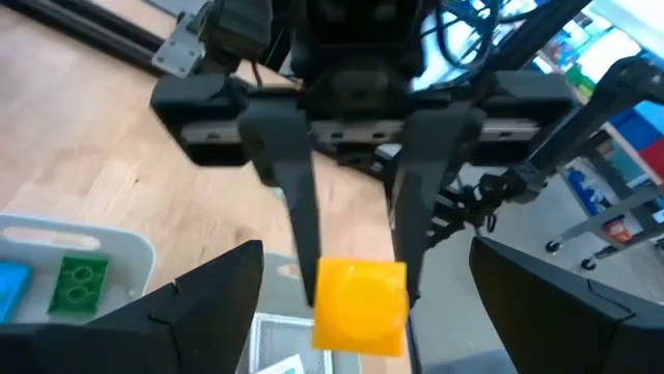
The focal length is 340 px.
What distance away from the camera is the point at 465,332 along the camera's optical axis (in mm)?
1848

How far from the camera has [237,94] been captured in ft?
0.488

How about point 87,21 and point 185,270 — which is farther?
point 87,21

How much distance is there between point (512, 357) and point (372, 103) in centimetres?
11.0

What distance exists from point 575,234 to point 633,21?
266.5 centimetres

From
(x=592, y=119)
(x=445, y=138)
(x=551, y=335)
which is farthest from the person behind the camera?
(x=592, y=119)

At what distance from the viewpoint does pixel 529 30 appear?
0.457 metres

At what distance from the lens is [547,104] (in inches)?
5.48

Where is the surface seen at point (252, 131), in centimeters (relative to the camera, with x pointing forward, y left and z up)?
(14.0, 3.4, 2.5)

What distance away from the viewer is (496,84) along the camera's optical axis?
14.1cm

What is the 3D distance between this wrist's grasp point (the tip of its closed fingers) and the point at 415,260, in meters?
0.032

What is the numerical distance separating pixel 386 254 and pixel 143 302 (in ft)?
1.641

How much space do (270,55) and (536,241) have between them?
10.729 ft

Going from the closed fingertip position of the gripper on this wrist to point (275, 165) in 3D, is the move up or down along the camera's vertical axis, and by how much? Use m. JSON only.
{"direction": "up", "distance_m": 0.029}

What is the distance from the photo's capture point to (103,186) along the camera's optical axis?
35.6 centimetres

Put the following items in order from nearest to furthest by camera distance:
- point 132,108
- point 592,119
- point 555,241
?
point 132,108 < point 592,119 < point 555,241

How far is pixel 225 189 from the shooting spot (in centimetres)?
44.2

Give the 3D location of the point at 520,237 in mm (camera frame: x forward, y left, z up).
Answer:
(3003, -1668, -418)

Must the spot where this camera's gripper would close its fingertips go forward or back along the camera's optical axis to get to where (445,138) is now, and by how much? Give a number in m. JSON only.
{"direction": "forward", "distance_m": 0.028}

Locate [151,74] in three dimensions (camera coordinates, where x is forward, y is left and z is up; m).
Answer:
(0.489, 0.268, 0.171)

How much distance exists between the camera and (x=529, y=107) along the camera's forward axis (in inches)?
5.65

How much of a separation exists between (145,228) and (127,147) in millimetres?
113

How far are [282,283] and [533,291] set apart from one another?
12.32 inches

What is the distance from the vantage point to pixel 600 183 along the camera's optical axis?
3340 mm

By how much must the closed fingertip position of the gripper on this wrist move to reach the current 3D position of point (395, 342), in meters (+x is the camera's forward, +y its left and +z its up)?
(0.014, -0.012, -0.037)

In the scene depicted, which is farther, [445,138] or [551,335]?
[445,138]

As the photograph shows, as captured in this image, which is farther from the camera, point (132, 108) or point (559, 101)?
point (132, 108)
